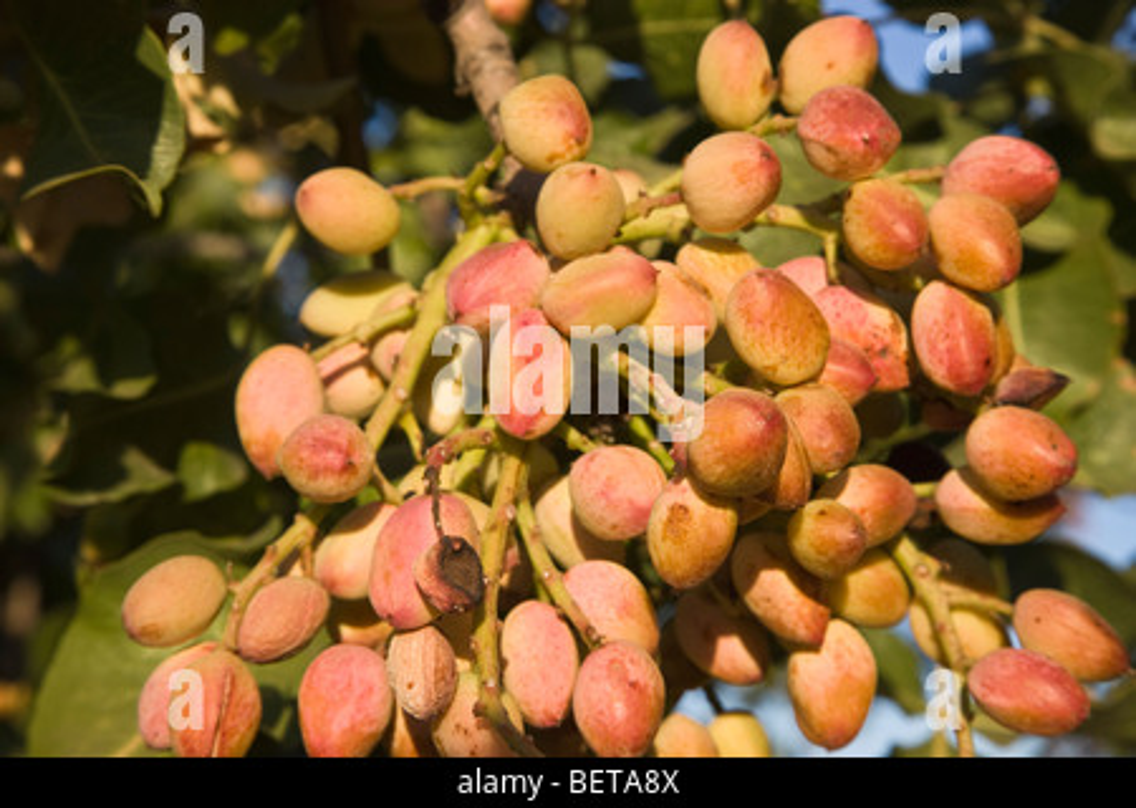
Depth estimate for the ripening pistachio at (528, 374), please. 29.7 centimetres
what depth is the green leaf at (124, 665) at 38.9 centimetres
How far does the camera sit from the twig at (493, 599)? 29.3 centimetres
how about the spot at pixel (407, 74), is it farther than 21 centimetres from the camera
Reply YES or NO. YES
Is the distance from the camera to the spot at pixel (241, 56) greater than the distance to the spot at pixel (443, 402)? Reply YES or NO. YES
What depth does the camera see the spot at pixel (627, 503) at? 29.8 centimetres
